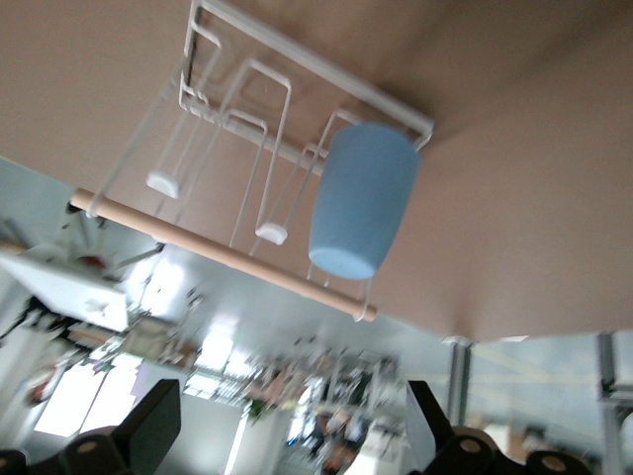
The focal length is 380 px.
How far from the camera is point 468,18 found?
0.25 m

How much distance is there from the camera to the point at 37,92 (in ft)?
1.48

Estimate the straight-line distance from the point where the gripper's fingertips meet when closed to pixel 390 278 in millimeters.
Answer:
551

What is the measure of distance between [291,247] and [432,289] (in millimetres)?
268

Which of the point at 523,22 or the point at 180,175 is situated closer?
the point at 523,22

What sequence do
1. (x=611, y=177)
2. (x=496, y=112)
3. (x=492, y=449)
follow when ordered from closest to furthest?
1. (x=492, y=449)
2. (x=496, y=112)
3. (x=611, y=177)

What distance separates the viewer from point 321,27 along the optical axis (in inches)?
11.27

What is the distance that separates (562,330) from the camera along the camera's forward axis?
724 mm

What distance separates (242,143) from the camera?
438mm

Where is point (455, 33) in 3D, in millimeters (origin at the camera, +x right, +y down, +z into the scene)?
(95, -145, 265)

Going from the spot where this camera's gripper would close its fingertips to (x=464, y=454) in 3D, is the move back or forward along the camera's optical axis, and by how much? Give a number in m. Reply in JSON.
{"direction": "back", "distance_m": 0.065}

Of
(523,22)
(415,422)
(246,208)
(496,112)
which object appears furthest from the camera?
(246,208)

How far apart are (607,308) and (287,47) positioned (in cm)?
61.1

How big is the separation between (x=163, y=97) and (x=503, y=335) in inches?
31.75

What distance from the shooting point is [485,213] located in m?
0.45

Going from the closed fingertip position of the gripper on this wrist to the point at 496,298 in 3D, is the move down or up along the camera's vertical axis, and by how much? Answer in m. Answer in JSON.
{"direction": "down", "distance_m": 0.036}

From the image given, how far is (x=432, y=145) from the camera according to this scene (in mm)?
370

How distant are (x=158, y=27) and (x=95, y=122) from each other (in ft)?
0.70

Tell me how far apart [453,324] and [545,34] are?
69.6 centimetres

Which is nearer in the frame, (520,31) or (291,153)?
(520,31)

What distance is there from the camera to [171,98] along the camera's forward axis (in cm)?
40.0

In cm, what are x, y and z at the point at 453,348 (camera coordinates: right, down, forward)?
(34.1, 27.2, 97.2)

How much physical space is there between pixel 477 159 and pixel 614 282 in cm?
31.5

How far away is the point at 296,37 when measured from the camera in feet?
0.98

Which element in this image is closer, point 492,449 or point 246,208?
point 492,449

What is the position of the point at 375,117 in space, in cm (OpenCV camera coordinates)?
(5.2, -11.5, 35.4)

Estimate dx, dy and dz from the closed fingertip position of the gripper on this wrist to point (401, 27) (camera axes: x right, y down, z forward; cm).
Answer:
(6.8, -21.5, 10.7)
